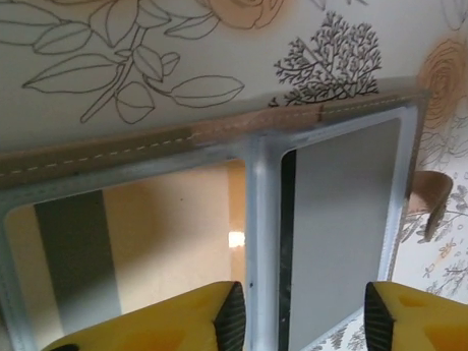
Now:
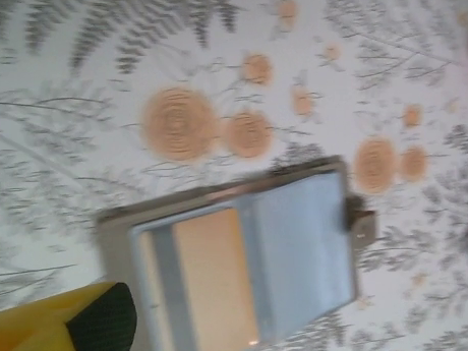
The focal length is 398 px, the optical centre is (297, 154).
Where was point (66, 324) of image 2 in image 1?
on the gripper
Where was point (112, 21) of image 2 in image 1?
out of view
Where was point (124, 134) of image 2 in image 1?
out of view
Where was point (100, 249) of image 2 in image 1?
out of view
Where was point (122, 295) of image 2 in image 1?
on the gripper
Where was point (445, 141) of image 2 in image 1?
out of view
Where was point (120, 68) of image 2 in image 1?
out of view
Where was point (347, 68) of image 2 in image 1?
out of view
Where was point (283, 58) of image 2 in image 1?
out of view
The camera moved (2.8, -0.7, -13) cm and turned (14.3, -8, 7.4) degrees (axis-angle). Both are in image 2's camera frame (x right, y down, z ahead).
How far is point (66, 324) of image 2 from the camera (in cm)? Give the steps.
Same point in image 1: it moves with the camera, so can't triangulate
Depth by eye: about 7.0 cm
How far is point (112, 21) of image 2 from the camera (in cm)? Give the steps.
Same point in image 1: out of view, so can't triangulate
Depth by eye: about 19.4 cm
